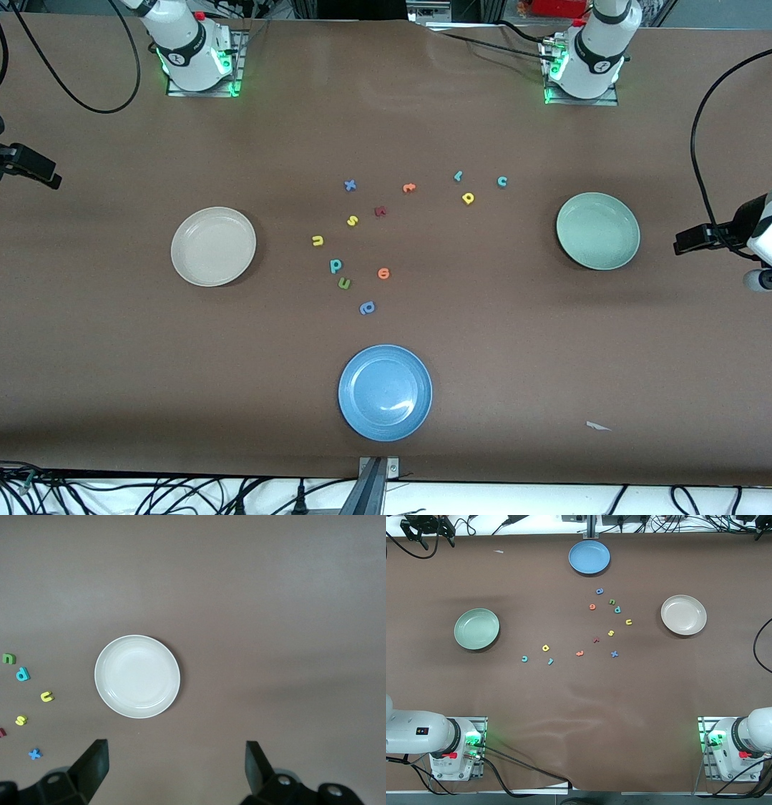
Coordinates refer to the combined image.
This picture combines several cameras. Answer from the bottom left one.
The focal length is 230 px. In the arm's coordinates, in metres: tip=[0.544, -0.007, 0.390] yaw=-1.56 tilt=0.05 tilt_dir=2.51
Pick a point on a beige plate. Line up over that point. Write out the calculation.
Beige plate: pixel (137, 676)
Spot straight below the gripper: (192, 660)
Error right in the image ≈ -0.132 m
Error up in the image ≈ -0.035 m
Image right, in the arm's axes = (cos(yaw), sin(yaw)) = (cos(-1.56), sin(-1.56)) = (0.011, -1.000)
Image up, in the arm's axes = (-sin(yaw), cos(yaw)) = (1.000, 0.011)
Move = error right * image right + error up * image up = -0.132 * (0.011, -1.000) + (-0.035) * (1.000, 0.011) = (-0.036, 0.132) m
Goal = tip + move = (0.544, -0.007) + (-0.036, 0.132) = (0.508, 0.125) m
Distance to move = sqrt((-0.036)^2 + 0.132^2) = 0.137 m
Lined up before moving (within 0.02 m)? 0.137 >= 0.02, so no
